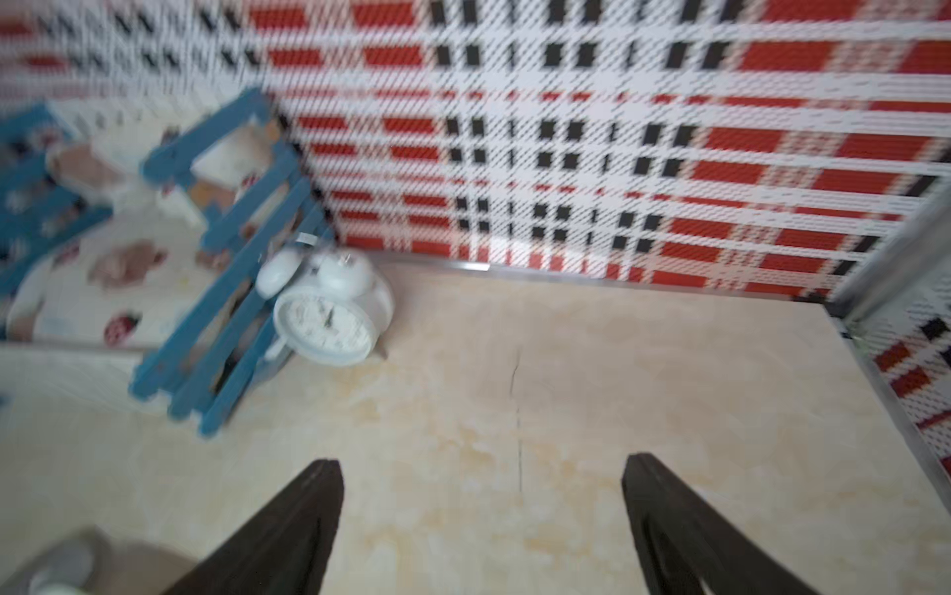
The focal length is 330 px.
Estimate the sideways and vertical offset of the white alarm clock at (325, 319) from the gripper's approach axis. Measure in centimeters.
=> 16.1 centimeters left; 8.9 centimeters down
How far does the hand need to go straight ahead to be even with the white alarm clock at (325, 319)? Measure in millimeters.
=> approx. 235 millimeters
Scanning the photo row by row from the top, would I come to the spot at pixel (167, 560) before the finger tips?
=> no
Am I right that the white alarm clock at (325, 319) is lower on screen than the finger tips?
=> no
